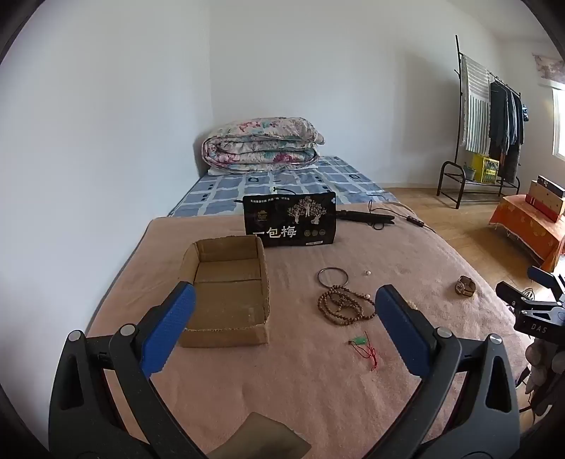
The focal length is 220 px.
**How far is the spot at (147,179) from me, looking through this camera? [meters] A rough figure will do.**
It's roughly 0.66m from the lens.

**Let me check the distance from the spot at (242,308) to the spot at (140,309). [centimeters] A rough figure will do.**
I'd say 23cm.

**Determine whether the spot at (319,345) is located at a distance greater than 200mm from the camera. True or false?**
True.

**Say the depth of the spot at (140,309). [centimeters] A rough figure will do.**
The depth is 37cm.

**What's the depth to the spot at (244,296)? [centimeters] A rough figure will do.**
42cm.

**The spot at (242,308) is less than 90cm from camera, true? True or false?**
True.

